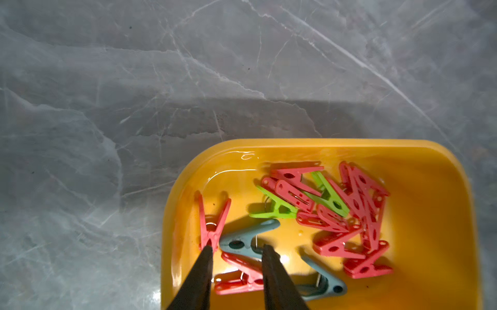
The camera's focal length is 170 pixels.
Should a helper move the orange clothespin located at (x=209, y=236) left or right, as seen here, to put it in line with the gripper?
Right
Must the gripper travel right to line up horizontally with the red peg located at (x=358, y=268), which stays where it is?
Yep
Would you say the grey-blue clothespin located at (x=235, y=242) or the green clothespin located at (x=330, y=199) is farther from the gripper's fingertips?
The green clothespin
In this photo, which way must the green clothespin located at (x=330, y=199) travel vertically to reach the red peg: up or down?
Down
